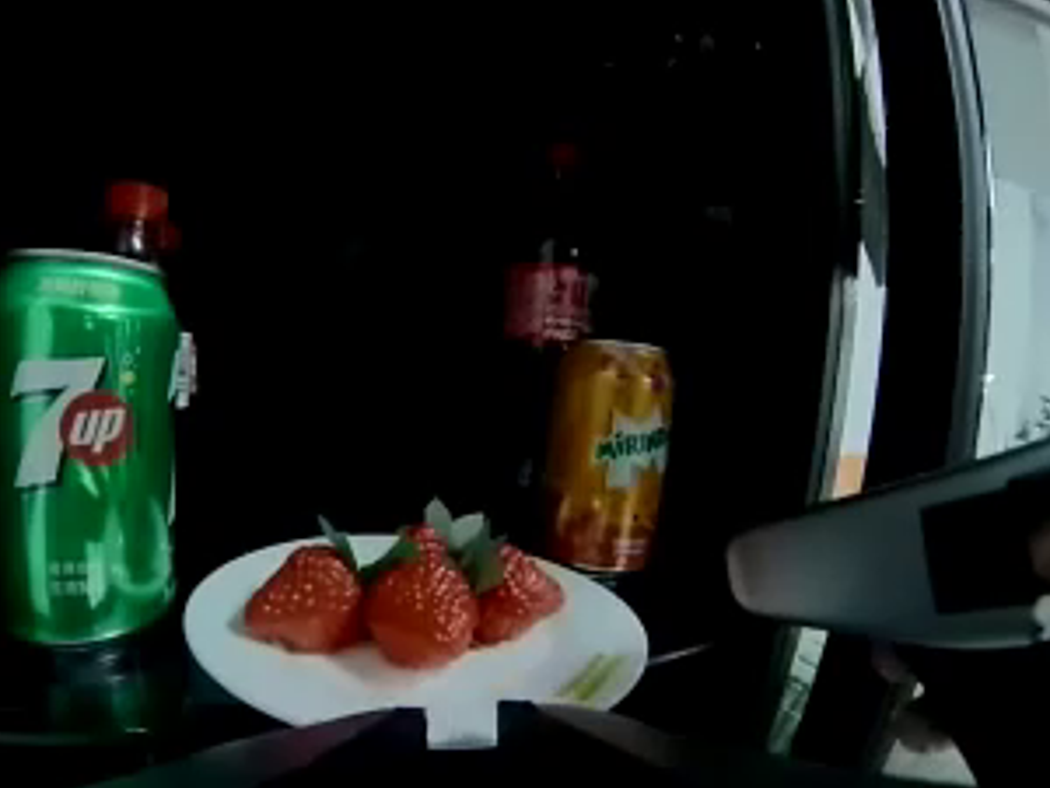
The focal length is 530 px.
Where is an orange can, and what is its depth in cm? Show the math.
Position in the image: (614, 390)
Edge pixels: (551, 450), (662, 462)
Size in the image = sqrt((662 - 551)^2 + (462 - 450)^2) = 112 px
Actual size ≈ 5.3 cm
Distance = focal length * actual size / size in the image = 530 * 5.3 / 112 = 25.1 cm
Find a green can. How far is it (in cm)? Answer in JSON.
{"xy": [78, 320], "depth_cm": 11.9}
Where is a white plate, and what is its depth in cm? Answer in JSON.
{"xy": [250, 670], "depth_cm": 12.3}
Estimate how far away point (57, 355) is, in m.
0.12
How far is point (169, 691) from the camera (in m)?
0.12
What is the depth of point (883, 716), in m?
0.17
